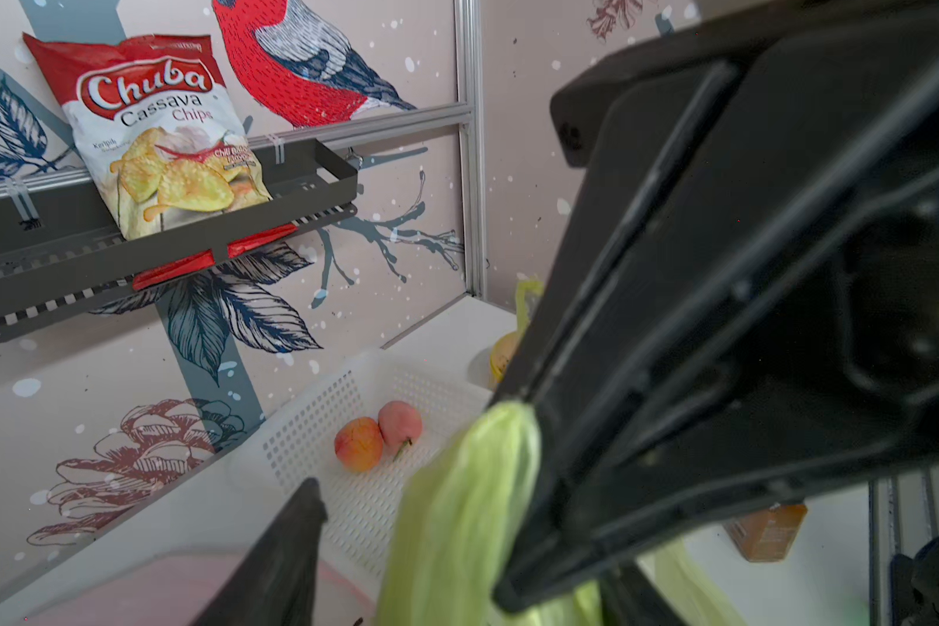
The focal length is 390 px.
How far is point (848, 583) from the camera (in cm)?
41.0
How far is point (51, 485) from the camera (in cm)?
51.1
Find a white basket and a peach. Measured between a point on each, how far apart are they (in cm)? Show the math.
White basket: pixel (285, 454), depth ≈ 53.2 cm
Peach: pixel (359, 442), depth ≈ 53.8 cm
Offset across the image ≈ 9.9 cm
Depth offset = 53.8 − 53.2 = 0.6 cm
Distance = √(offset across the image² + depth offset²) = √(9.9² + 0.6²) = 9.9 cm
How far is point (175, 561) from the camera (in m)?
0.43
